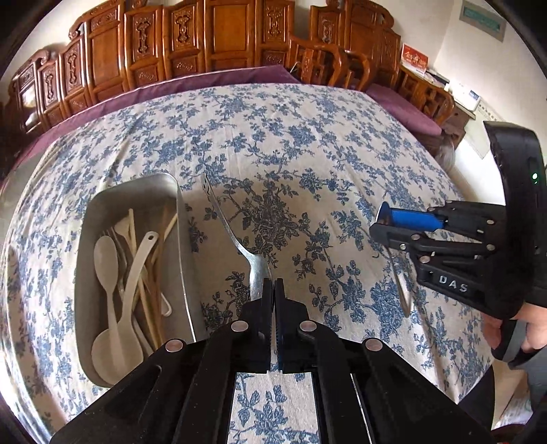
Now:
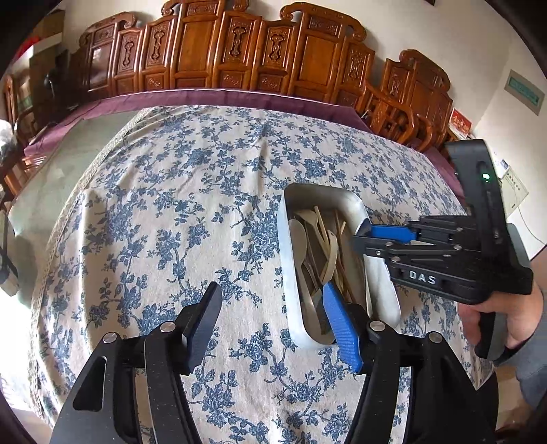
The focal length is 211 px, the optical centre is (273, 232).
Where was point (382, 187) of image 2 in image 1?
[270, 142]
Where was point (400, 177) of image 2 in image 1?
[310, 123]
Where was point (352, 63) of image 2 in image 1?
[271, 20]
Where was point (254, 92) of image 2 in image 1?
[169, 80]
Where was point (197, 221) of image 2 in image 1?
[57, 254]
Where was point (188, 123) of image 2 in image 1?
[75, 147]
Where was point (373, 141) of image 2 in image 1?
[280, 90]
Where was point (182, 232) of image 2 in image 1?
[49, 267]
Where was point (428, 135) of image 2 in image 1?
[365, 70]
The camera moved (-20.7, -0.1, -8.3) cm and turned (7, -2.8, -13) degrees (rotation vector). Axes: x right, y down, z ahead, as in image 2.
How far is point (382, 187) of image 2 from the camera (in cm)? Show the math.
In image 1: (270, 142)
Lens distortion: too large to triangulate
Depth by eye ≈ 42.2 cm
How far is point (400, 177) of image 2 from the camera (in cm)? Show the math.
In image 1: (310, 123)
Lens distortion: too large to triangulate
Depth by eye ≈ 47.6 cm
